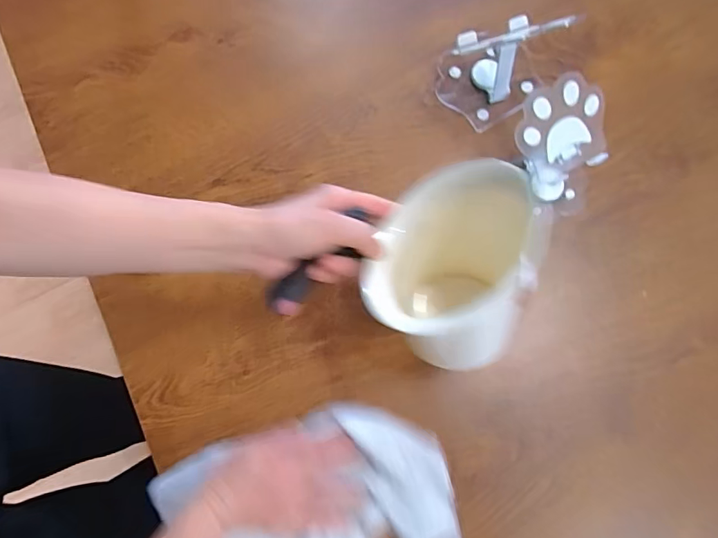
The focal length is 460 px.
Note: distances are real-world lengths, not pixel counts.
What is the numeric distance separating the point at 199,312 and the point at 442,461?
1.062 feet

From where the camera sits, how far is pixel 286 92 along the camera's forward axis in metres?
0.619

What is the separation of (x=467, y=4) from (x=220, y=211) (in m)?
0.489

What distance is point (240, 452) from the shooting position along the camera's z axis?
491 millimetres

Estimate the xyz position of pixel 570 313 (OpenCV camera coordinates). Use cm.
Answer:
(24.8, 5.3, 53.8)

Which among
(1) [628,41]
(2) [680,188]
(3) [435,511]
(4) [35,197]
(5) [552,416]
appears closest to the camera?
(4) [35,197]

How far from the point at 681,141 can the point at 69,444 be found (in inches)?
37.57

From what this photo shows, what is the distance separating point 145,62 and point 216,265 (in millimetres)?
423

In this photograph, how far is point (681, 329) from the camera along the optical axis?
528 millimetres

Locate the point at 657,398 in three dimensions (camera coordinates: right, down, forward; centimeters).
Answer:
(33.4, 14.6, 51.3)

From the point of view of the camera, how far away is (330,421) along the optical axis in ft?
1.624

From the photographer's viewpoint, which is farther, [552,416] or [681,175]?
[681,175]

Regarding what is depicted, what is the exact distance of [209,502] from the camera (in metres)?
0.458

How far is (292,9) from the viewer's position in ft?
2.129

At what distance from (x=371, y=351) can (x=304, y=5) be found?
0.493 meters

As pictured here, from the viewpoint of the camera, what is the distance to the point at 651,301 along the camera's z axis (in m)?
0.536

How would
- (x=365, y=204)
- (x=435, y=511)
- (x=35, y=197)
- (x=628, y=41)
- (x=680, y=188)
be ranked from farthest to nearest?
(x=628, y=41) > (x=680, y=188) > (x=435, y=511) > (x=365, y=204) > (x=35, y=197)

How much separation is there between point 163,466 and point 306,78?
0.515 metres

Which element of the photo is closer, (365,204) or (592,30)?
(365,204)

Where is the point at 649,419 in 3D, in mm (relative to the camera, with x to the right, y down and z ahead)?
(322, 167, 508)

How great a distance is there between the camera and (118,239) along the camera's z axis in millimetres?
345

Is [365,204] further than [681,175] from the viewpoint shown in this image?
No

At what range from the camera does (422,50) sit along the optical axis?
2.031 feet
